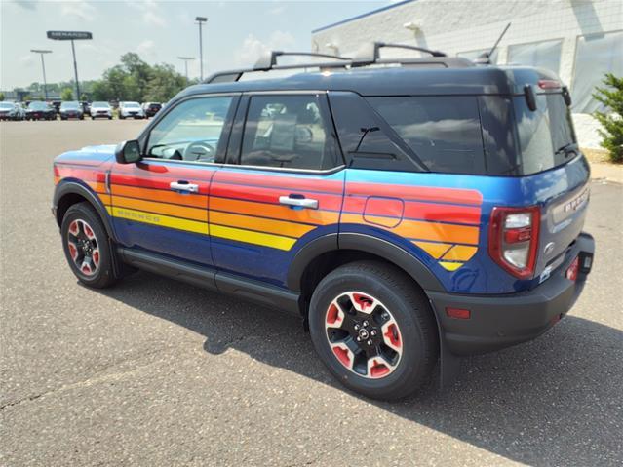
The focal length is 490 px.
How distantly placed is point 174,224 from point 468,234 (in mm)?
2161

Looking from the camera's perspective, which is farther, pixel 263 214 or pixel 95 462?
pixel 263 214

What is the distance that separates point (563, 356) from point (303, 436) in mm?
1879

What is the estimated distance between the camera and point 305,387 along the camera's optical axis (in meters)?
2.95

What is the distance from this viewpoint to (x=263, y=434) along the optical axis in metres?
2.54

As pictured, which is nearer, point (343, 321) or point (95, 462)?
point (95, 462)

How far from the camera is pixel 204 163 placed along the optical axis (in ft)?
11.2

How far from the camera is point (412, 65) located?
9.54 ft

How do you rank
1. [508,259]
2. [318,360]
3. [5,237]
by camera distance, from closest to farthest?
[508,259] < [318,360] < [5,237]

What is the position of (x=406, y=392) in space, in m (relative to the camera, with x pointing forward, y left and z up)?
(2.69, -0.52, -0.87)

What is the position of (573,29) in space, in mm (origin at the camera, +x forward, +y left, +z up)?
(13572, -7288, 5663)

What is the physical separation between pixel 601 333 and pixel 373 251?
2119mm

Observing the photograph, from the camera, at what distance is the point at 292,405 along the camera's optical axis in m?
2.78

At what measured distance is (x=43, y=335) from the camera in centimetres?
357

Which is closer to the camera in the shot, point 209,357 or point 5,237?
point 209,357

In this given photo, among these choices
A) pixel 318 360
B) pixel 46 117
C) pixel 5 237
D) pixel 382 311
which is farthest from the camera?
pixel 46 117

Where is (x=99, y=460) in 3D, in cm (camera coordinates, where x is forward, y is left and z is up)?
(235, 102, -109)

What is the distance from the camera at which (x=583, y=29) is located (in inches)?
524

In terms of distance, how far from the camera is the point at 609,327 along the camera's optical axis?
144 inches

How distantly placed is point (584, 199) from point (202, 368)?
2.63 m

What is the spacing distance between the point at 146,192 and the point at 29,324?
1368 mm

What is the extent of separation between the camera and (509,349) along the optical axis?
3352mm

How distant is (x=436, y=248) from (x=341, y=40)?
25237mm
